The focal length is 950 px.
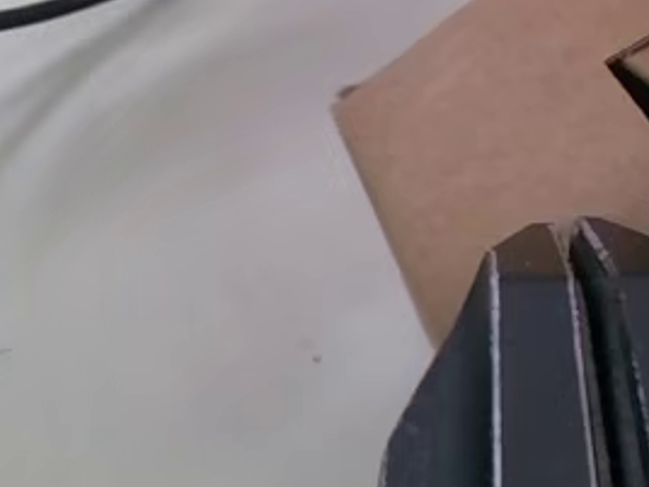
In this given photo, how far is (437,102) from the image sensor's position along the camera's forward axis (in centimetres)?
12.9

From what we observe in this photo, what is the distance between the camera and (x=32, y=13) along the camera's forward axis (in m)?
0.272

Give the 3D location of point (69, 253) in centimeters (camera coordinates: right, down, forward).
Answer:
(-5.9, 0.2, 23.3)

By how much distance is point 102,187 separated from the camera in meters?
0.240

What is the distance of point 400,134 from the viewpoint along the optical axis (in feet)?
0.426

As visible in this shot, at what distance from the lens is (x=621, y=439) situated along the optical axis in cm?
6.4

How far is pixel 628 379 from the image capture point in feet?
0.220

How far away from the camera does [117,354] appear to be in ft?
0.704

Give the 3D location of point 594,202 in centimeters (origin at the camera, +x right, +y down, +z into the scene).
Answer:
(3.2, -0.5, 10.9)

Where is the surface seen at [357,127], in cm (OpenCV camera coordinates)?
(0.5, -1.6, 13.5)

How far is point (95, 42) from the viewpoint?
265 mm

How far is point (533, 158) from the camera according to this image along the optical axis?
0.381 feet
